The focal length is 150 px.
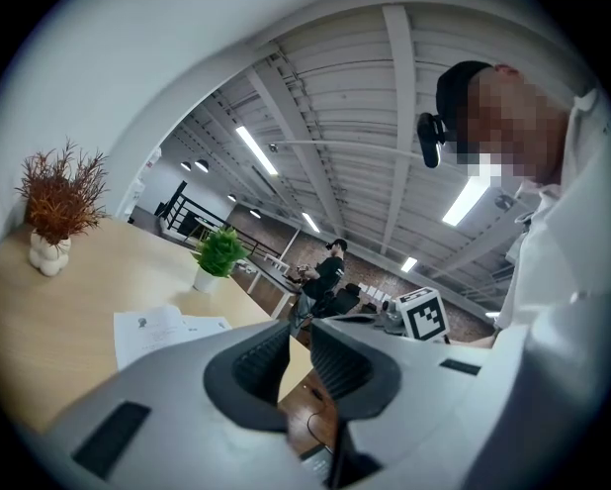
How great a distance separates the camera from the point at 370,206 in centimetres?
314.1

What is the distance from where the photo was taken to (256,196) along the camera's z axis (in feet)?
15.576

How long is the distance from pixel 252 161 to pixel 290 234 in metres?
2.499

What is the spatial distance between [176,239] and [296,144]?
319.6cm

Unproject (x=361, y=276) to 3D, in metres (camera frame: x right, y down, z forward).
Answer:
(1.711, 0.968, 4.372)

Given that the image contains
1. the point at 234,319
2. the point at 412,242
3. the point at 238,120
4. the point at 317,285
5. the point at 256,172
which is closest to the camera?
the point at 234,319

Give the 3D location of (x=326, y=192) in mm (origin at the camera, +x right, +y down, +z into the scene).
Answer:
(483, -1190, 3267)

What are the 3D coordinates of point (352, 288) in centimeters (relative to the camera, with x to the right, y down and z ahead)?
(87.5, 80.9, 265.6)

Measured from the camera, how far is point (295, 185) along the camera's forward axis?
4061 millimetres

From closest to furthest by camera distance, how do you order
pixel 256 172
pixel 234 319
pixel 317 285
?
pixel 234 319, pixel 317 285, pixel 256 172

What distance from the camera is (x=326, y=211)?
369.5 centimetres

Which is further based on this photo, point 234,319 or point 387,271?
point 387,271

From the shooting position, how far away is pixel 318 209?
462.7cm

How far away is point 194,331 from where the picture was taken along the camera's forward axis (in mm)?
309

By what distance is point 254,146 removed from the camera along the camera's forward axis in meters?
2.256

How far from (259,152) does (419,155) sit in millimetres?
2470

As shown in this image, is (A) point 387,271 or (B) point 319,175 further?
(A) point 387,271

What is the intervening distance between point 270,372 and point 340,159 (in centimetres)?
291.5

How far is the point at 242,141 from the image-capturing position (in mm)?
3009

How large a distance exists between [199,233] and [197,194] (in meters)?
2.225

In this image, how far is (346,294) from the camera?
257.8 cm

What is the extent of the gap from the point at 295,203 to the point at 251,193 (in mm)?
1549

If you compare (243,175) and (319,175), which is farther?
(243,175)
